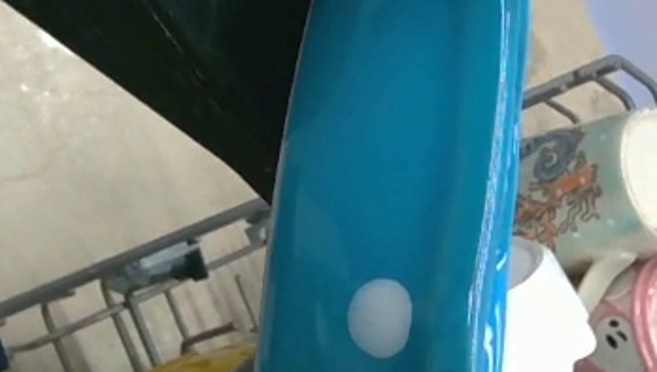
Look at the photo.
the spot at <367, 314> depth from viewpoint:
3.2 in
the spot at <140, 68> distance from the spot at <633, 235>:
13.9 in
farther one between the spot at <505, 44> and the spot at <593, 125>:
the spot at <593, 125>
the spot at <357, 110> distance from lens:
3.5 in
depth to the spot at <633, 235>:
16.1 in
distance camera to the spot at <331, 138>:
3.5 in
